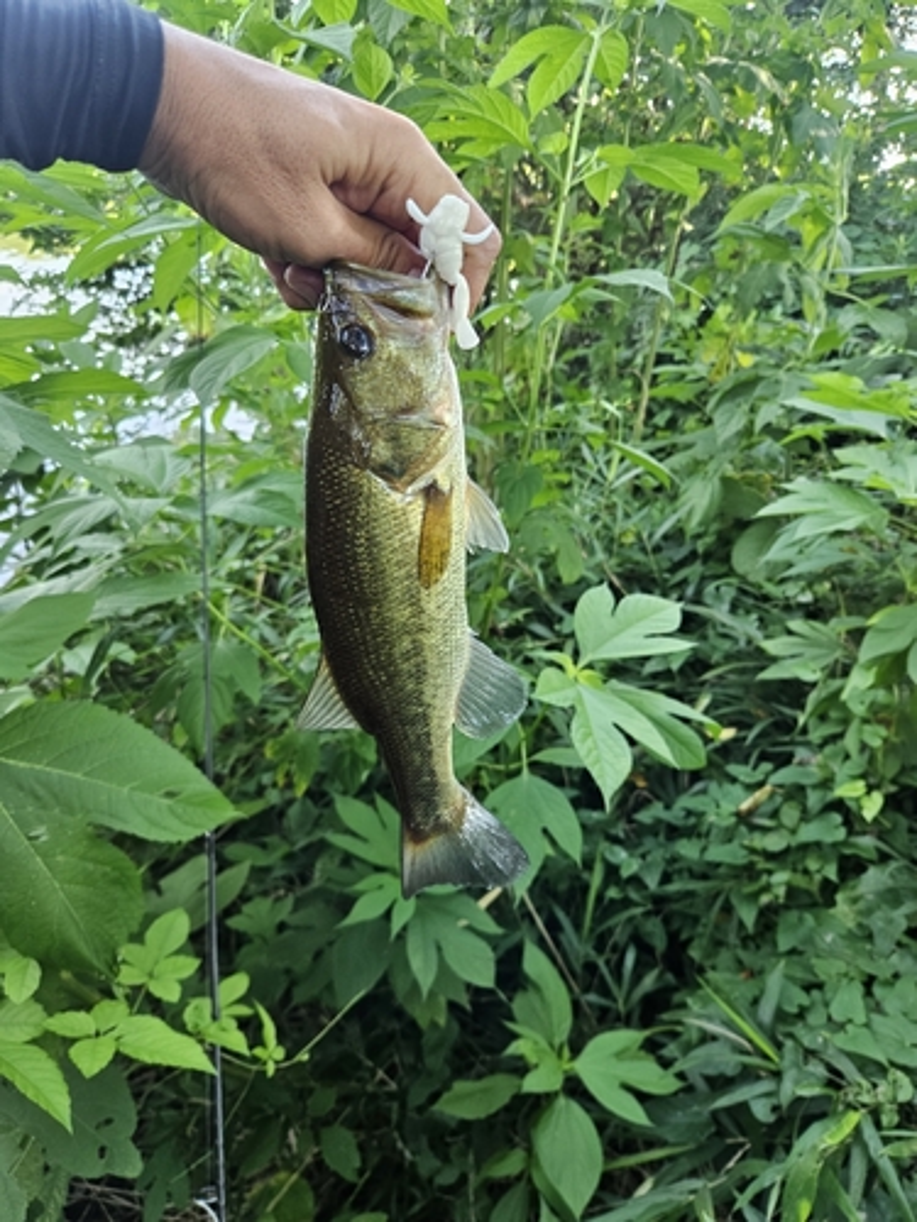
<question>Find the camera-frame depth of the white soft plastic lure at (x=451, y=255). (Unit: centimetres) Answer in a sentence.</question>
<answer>The white soft plastic lure at (x=451, y=255) appears at a camera distance of 54.0 cm.</answer>
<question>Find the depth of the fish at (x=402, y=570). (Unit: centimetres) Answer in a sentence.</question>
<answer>The fish at (x=402, y=570) appears at a camera distance of 58.2 cm.</answer>
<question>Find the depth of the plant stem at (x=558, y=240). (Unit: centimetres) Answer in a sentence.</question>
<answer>The plant stem at (x=558, y=240) appears at a camera distance of 79.7 cm.</answer>
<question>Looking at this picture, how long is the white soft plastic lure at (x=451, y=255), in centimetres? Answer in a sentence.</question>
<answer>Taking its longest dimension, the white soft plastic lure at (x=451, y=255) measures about 6.3 cm.</answer>
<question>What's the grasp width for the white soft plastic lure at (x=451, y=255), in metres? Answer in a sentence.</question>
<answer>From the image, the width of the white soft plastic lure at (x=451, y=255) is estimated at 0.029 m.</answer>
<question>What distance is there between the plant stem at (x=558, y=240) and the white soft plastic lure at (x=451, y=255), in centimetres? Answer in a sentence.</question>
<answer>The plant stem at (x=558, y=240) and the white soft plastic lure at (x=451, y=255) are 27.9 cm apart.</answer>
